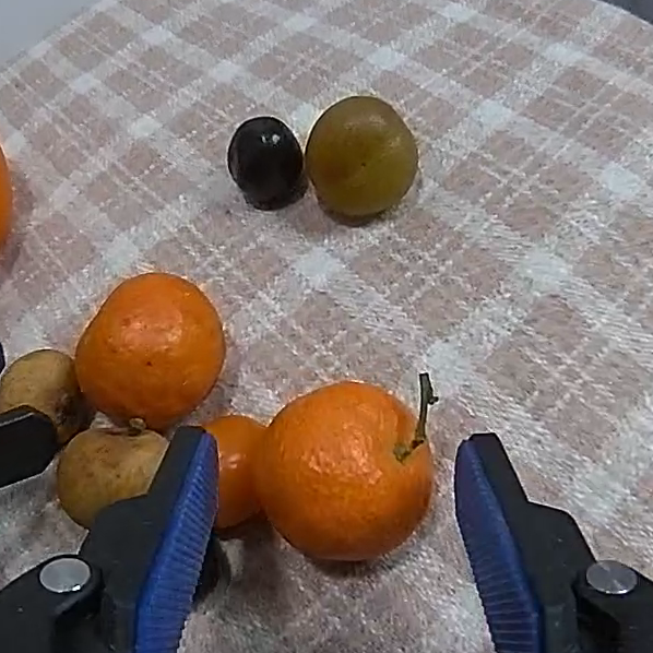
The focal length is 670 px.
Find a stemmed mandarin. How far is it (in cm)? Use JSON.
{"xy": [343, 471], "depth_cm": 12.4}
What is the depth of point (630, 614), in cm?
6.9
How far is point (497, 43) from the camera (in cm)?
23.1
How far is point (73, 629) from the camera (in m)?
0.069
